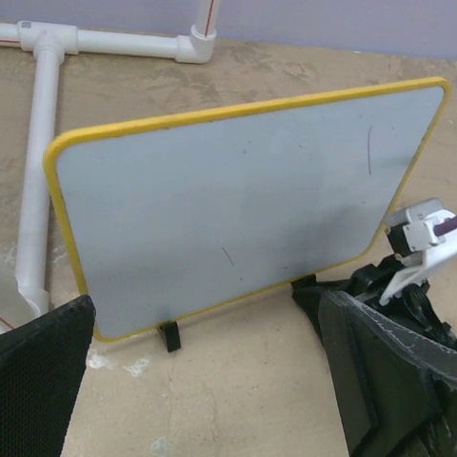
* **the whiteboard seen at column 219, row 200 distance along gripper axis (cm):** 12.6
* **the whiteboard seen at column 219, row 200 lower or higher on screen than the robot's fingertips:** higher
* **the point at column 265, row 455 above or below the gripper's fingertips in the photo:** below
